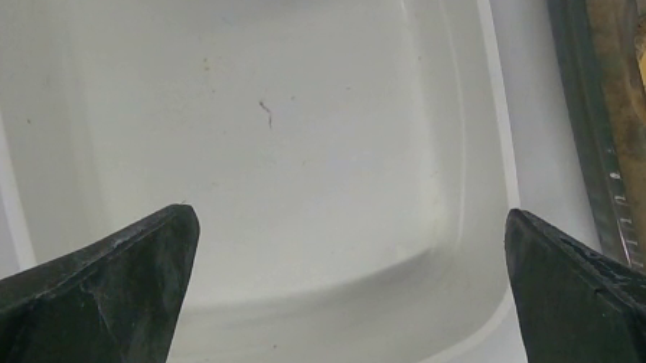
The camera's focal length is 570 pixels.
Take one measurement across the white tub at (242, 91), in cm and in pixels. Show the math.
Real size ≈ 27.5 cm
Edge pixels: (4, 137), (494, 45)
Size in the image = sqrt((494 - 4)^2 + (137 - 45)^2) = 499 px
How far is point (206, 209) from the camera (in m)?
0.376
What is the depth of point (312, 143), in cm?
39.3
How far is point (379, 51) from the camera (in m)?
0.405
